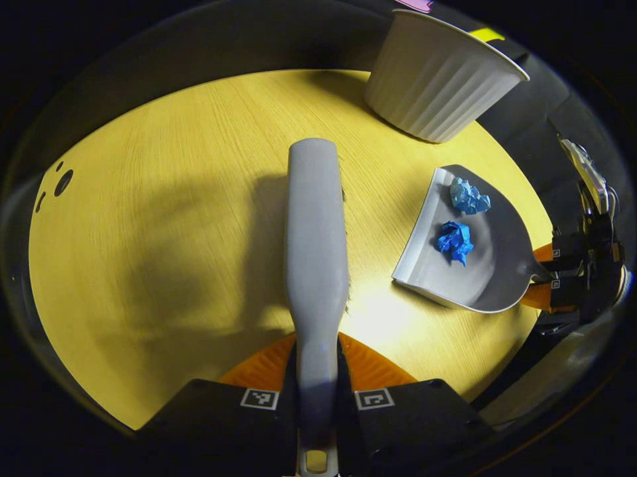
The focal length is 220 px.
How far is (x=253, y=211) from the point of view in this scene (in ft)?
0.622

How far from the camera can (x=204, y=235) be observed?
172 mm

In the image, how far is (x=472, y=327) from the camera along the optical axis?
0.200 metres

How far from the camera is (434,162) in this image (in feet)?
0.874

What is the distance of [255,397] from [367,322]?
0.140 metres

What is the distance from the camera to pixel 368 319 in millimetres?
180

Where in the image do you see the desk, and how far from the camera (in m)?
(158, 218), 0.165 m

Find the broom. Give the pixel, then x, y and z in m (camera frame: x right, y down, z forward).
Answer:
(315, 245), at (-0.002, 0.004, 0.118)

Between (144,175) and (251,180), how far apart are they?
13.6 cm

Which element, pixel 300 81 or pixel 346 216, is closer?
pixel 346 216

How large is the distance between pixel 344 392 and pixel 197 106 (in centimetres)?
38.6

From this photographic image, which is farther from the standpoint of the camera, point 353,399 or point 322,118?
point 322,118

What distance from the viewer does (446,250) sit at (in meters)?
0.218

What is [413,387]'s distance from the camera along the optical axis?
6.4 centimetres

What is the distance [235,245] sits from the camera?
177mm

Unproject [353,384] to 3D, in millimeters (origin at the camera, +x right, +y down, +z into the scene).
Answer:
(17, 80, 78)

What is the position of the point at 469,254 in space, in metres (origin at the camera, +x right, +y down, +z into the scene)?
(0.196, 0.022, 0.225)

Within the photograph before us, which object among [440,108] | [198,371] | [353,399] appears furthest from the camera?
[440,108]

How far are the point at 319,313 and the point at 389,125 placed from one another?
12.42 inches
